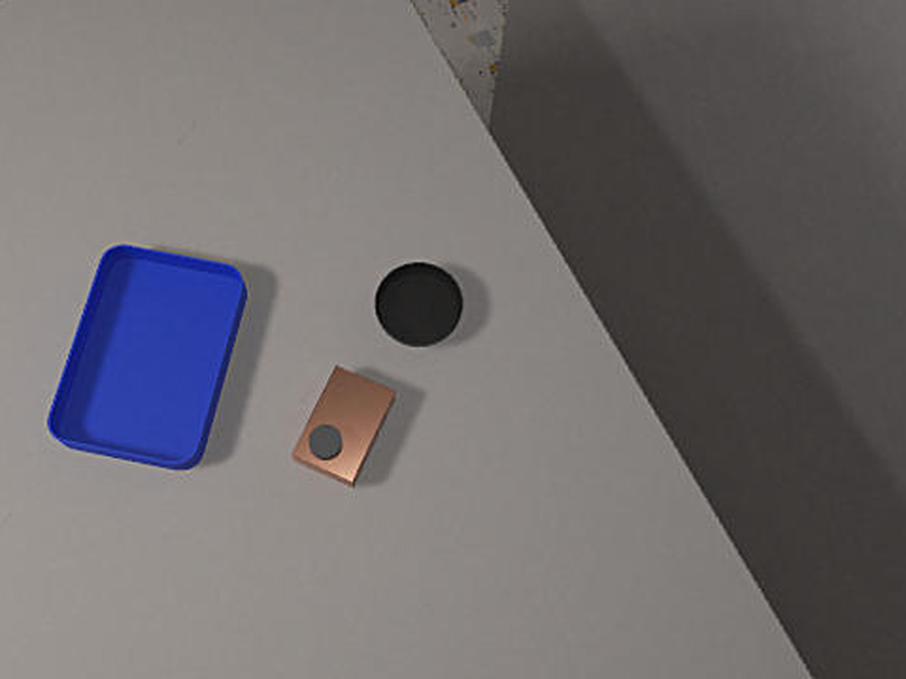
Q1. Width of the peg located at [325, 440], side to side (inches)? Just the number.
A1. 1.1

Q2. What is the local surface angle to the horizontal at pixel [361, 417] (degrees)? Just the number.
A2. 0

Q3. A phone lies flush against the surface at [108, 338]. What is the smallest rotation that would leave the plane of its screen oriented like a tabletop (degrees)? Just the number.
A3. 0

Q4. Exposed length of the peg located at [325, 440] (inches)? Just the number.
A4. 0.5

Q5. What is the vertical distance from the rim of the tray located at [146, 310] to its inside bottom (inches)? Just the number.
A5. 1.0

